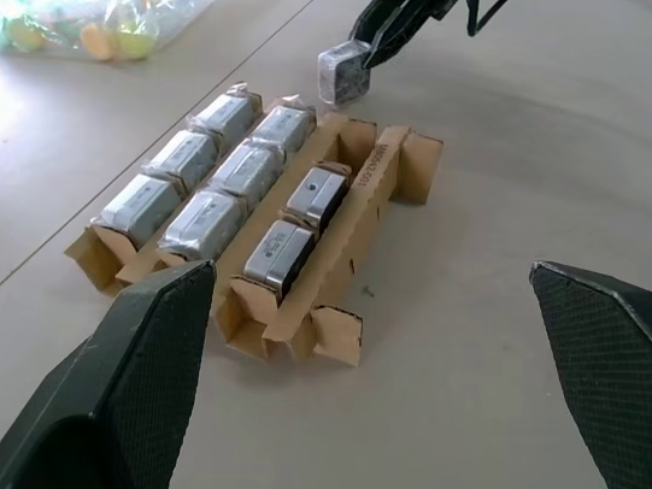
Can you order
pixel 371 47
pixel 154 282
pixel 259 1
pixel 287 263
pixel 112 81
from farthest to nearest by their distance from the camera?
pixel 259 1 > pixel 112 81 > pixel 371 47 > pixel 287 263 > pixel 154 282

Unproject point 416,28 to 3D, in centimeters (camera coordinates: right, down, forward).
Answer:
(6.7, -16.1, 35.2)

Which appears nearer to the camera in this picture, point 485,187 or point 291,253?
point 291,253

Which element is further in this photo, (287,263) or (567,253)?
(567,253)

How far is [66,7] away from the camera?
41.7 centimetres

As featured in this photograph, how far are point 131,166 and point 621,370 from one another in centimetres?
33.2

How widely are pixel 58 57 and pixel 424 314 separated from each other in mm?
407

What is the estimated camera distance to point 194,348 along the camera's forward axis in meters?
0.09

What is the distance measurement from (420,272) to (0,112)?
0.36 m

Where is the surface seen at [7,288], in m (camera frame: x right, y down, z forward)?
(-0.180, 0.025, 0.267)

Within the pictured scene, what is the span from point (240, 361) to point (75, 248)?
0.356 ft

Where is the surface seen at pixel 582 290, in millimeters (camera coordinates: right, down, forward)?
(45, 8, 82)

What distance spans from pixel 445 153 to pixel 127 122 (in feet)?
0.81

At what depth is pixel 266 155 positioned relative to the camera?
0.28 metres

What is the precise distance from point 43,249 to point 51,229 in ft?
0.06

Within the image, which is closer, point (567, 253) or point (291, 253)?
point (291, 253)

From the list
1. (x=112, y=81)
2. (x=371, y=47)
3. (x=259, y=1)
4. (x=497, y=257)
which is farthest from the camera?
(x=259, y=1)

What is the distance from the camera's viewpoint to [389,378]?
0.23m

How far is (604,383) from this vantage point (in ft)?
0.25

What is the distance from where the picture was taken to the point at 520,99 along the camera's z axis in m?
0.39

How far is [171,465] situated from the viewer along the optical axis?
77 millimetres

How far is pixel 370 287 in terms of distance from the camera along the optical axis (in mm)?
273

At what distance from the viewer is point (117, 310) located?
0.07m
